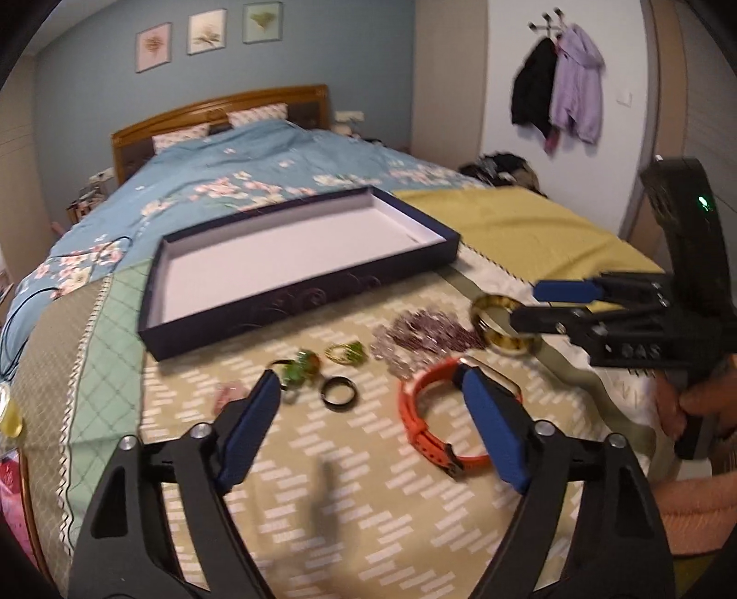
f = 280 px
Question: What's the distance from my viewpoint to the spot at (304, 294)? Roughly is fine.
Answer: Approx. 8 in.

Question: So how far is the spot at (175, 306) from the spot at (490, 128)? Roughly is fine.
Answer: Approx. 85 in.

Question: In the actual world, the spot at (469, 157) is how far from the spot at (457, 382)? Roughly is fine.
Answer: Approx. 88 in.

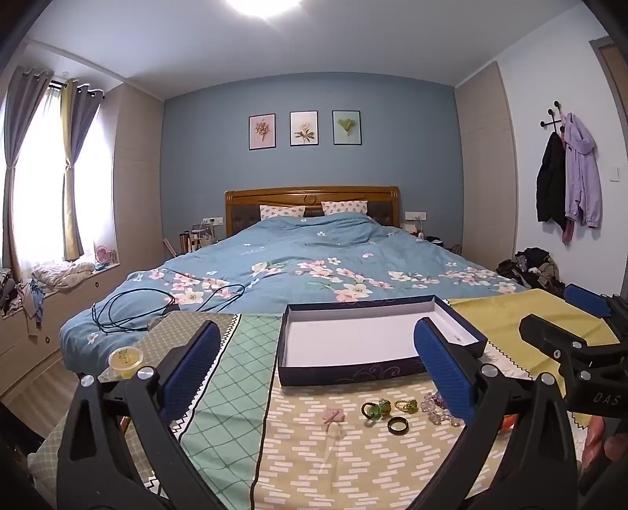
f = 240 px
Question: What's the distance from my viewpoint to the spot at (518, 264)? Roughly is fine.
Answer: Approx. 52 in.

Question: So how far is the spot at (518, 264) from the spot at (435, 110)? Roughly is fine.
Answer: Approx. 78 in.

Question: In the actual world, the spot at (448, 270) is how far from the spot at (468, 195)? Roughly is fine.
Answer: Approx. 74 in.

